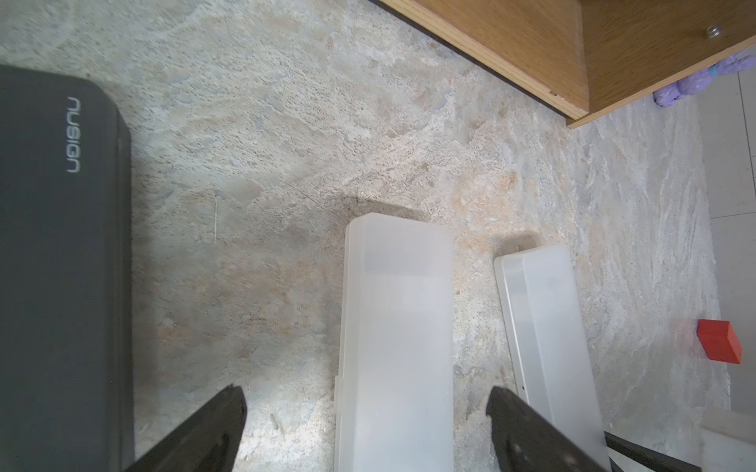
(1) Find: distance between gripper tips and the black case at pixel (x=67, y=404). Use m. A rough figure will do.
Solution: 0.10 m.
